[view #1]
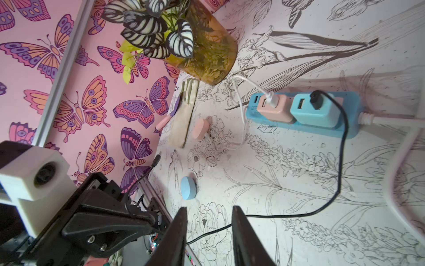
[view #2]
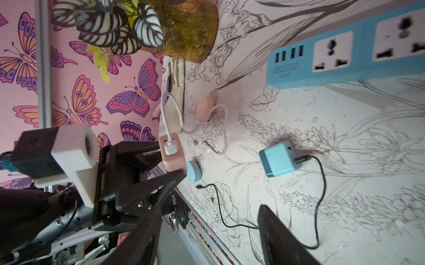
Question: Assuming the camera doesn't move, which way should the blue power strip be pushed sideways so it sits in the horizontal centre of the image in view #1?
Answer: left

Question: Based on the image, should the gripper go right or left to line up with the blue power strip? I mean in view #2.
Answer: right

